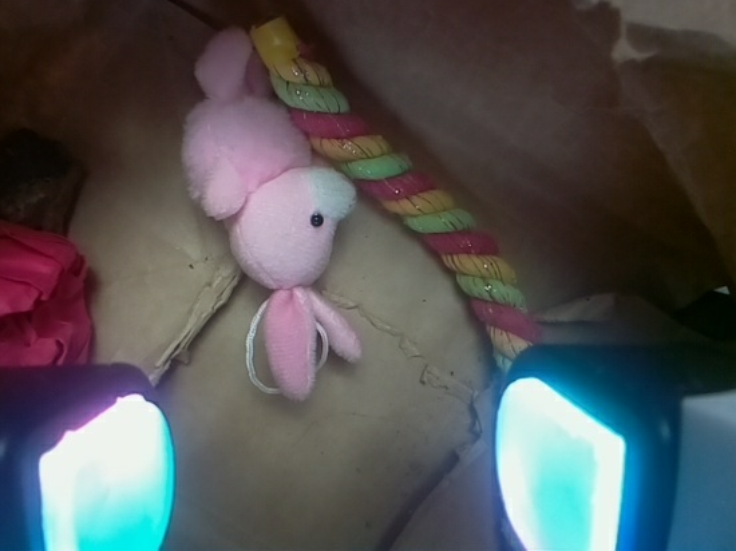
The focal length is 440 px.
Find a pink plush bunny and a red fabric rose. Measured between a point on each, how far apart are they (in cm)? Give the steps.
Pink plush bunny: at (281, 206), depth: about 13.4 cm
Red fabric rose: at (7, 304), depth: about 11.8 cm
Offset across the image: about 8.0 cm
Depth offset = 13.4 - 11.8 = 1.6 cm
Distance = sqrt(offset across the image^2 + depth offset^2) = sqrt(8.0^2 + 1.6^2) = 8.2 cm
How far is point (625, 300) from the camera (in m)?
0.17
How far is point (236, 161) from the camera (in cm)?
13.4
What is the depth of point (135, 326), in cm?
16.6
